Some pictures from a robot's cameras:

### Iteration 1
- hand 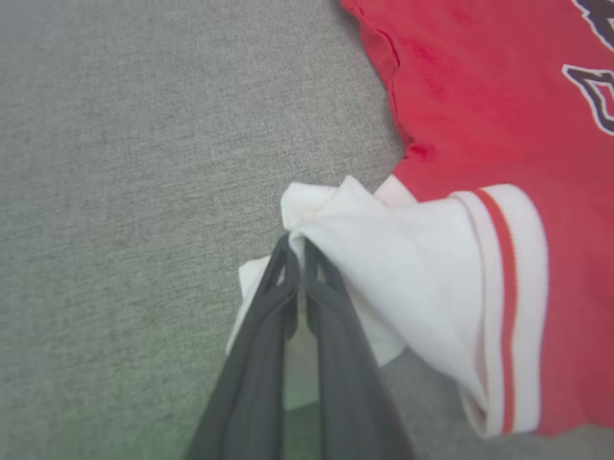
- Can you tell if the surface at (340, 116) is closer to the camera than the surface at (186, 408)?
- No.
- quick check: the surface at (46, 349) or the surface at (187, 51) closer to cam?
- The surface at (46, 349).
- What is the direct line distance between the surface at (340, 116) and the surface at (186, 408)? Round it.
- 5 inches.
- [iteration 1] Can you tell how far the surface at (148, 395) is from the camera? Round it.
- 4 inches.

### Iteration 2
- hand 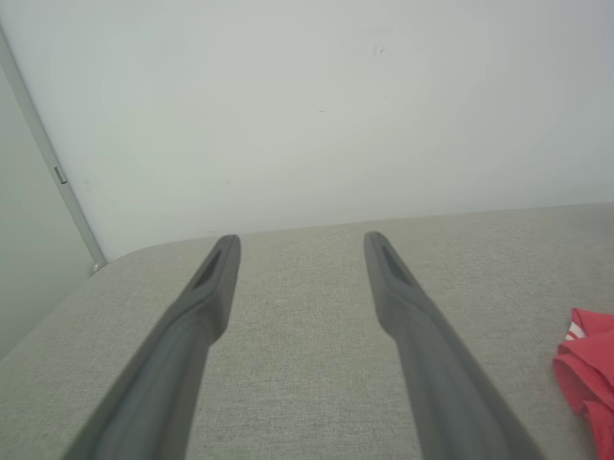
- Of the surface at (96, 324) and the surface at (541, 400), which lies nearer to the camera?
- The surface at (541, 400).
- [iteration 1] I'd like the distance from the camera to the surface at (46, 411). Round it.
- 4 inches.
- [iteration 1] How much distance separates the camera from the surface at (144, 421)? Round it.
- 4 inches.
